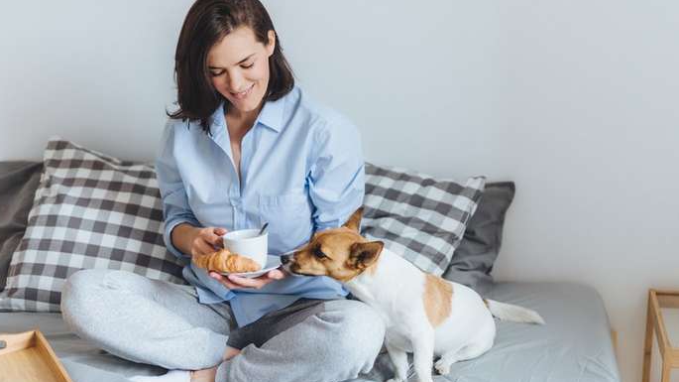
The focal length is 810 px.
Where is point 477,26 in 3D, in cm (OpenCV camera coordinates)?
(37, -45, 219)

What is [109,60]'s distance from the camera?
241 centimetres

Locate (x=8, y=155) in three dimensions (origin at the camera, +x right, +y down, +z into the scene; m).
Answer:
(-1.04, -0.11, 2.55)

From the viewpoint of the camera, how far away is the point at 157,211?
224cm

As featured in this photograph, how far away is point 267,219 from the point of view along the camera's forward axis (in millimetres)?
1820

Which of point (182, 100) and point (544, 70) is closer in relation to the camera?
point (182, 100)

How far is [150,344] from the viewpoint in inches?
66.6

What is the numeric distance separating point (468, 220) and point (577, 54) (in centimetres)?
53

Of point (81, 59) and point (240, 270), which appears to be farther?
point (81, 59)

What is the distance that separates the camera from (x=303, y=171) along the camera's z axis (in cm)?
183

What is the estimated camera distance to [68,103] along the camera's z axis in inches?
97.9

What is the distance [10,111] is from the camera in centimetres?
252

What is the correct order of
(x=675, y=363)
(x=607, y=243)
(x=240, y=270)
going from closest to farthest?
1. (x=240, y=270)
2. (x=675, y=363)
3. (x=607, y=243)

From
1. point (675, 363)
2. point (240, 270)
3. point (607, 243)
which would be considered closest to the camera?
point (240, 270)

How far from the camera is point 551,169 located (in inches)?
88.4

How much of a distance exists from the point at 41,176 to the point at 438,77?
3.96 ft

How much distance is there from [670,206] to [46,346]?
162 centimetres

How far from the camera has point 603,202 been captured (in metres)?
2.23

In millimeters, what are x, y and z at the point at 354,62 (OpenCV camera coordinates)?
(42, -365, 2285)

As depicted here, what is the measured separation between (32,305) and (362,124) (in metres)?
1.03

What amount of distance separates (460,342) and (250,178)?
0.60 meters

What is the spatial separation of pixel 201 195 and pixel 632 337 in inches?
51.4
